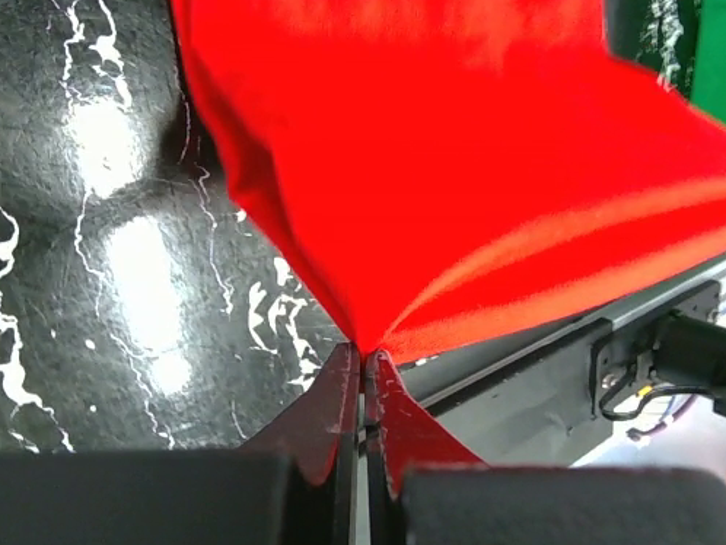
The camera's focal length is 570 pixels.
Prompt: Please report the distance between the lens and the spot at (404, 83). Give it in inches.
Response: Maybe 10.6 inches.

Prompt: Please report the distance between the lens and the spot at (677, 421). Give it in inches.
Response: Maybe 22.9 inches.

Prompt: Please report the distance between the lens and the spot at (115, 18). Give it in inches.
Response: Maybe 8.7 inches.

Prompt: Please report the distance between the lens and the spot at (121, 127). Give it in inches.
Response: Maybe 9.0 inches.

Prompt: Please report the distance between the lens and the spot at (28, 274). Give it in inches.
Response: Maybe 8.8 inches.

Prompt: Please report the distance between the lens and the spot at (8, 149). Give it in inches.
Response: Maybe 8.3 inches.

